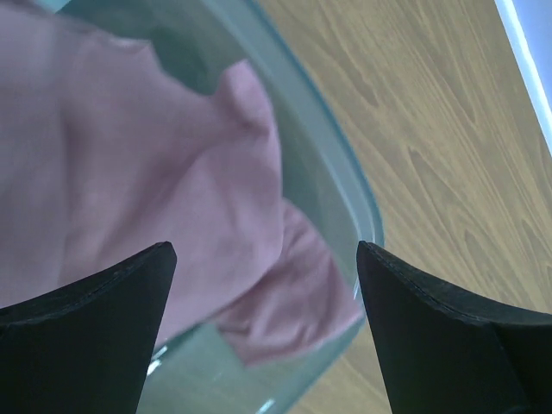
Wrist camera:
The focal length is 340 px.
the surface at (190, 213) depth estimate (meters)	0.187
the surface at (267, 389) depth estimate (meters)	0.287
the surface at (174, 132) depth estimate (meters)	0.201
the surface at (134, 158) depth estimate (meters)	0.192
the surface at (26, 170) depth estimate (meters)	0.181
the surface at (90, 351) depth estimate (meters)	0.083
